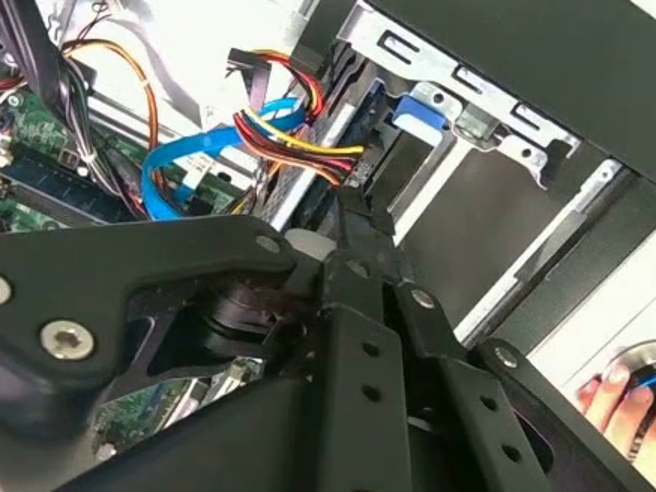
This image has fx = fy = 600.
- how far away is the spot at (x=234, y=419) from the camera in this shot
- 7.5 cm
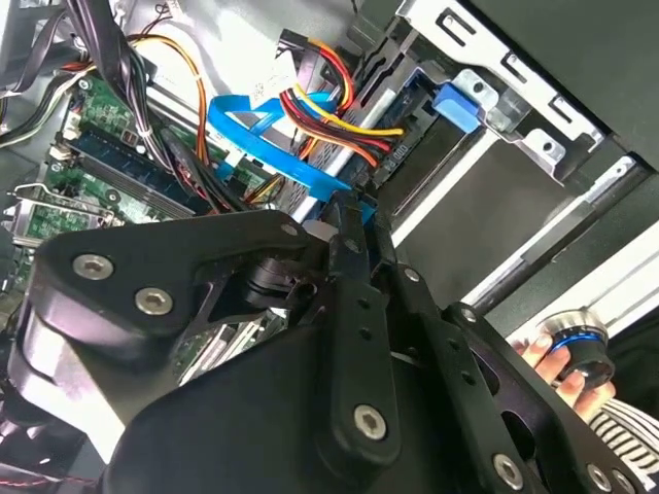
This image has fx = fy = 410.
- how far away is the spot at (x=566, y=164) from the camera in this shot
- 14.8 cm
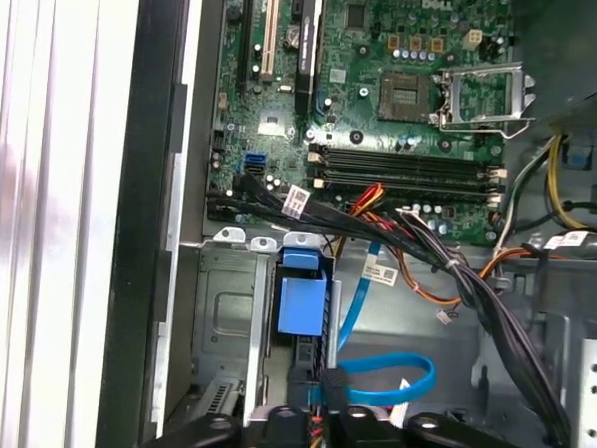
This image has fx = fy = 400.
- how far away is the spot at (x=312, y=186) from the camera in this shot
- 33.0 cm
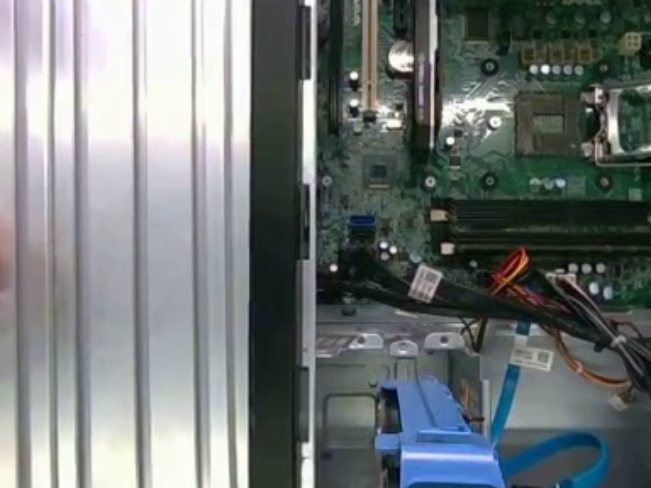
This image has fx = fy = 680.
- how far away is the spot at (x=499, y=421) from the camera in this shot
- 37.7 cm
